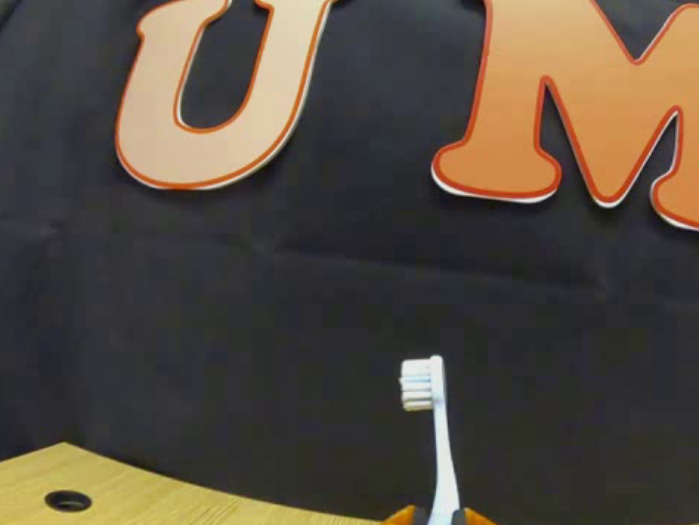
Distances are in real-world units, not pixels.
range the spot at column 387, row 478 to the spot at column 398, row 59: 51.3 centimetres
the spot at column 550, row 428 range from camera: 42.4 centimetres
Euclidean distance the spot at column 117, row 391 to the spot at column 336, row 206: 38.5 centimetres
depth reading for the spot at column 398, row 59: 46.7 centimetres
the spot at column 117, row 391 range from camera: 54.1 centimetres
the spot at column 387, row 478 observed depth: 46.1 centimetres
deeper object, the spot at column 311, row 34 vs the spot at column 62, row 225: The spot at column 62, row 225
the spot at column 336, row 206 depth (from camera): 47.6 centimetres
